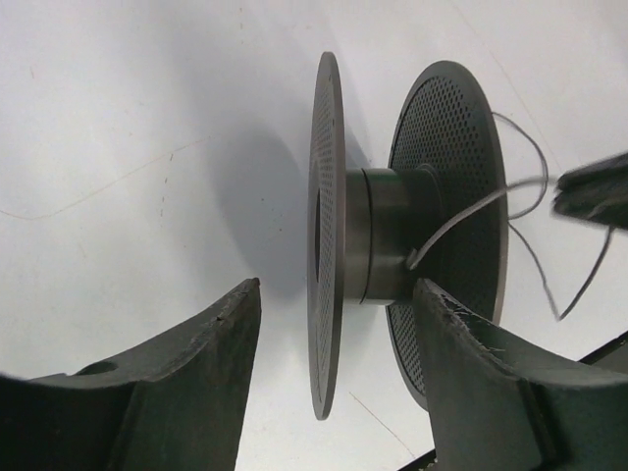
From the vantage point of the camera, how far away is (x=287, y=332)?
0.340 meters

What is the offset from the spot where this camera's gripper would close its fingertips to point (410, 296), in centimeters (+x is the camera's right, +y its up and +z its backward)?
(4.3, -1.3, -7.1)

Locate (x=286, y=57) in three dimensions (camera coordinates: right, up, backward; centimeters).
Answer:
(-2.4, 15.5, -36.9)

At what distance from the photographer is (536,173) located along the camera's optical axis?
37.1 centimetres

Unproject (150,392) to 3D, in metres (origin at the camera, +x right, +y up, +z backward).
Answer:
(-0.024, -0.023, -0.064)

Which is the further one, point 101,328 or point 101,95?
point 101,95

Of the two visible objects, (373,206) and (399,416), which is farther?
(399,416)

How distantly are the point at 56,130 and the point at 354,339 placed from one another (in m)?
0.292

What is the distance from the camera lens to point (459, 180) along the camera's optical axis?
0.623 ft

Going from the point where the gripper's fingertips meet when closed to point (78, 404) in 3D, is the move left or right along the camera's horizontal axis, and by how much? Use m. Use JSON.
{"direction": "left", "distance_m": 0.035}

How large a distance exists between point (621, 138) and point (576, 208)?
1.065 feet

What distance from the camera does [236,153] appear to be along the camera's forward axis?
1.166 ft

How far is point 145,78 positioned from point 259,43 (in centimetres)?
10.0

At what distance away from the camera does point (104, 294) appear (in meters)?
0.335

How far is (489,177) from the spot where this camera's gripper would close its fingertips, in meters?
0.079

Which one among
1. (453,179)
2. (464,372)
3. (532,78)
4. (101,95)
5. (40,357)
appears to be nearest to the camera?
(464,372)

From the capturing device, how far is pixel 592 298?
36.0 cm

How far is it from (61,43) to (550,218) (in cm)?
44.4

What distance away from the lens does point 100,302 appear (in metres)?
0.334

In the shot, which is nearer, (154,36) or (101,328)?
(101,328)

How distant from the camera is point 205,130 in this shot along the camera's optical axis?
0.356 meters

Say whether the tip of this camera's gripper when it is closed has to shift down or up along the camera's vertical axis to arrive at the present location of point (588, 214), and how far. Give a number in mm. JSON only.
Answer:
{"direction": "up", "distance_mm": 27}

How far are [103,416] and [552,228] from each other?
0.396 meters

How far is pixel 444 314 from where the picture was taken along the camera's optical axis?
0.105 m

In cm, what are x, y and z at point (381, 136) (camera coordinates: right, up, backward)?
(5.9, 8.6, -36.5)

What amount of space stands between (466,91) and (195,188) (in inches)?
9.16

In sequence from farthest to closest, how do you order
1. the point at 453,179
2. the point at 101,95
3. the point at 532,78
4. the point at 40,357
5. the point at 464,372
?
1. the point at 532,78
2. the point at 101,95
3. the point at 40,357
4. the point at 453,179
5. the point at 464,372
